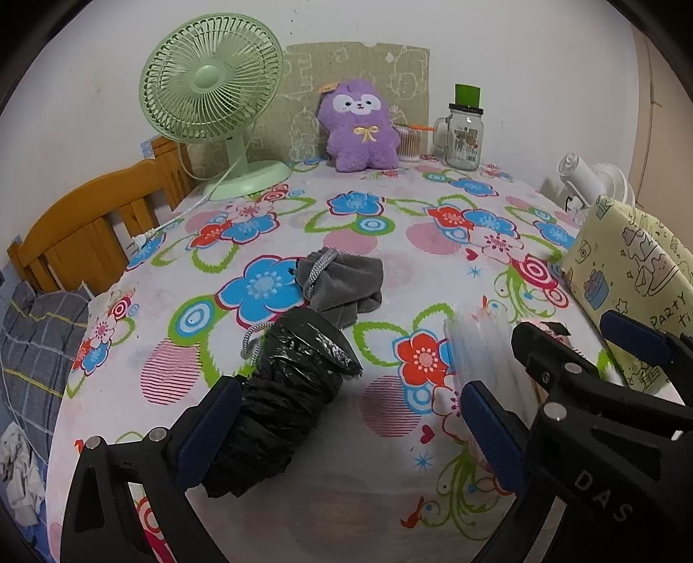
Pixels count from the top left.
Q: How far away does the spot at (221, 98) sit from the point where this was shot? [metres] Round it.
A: Estimated at 0.25 m.
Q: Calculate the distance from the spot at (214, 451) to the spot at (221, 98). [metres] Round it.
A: It's about 0.40 m.
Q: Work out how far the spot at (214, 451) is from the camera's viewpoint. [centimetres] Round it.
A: It's about 8 cm away.
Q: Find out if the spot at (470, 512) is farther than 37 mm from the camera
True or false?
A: True
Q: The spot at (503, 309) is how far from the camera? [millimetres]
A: 186 mm, roughly.
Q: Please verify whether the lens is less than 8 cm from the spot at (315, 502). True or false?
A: False
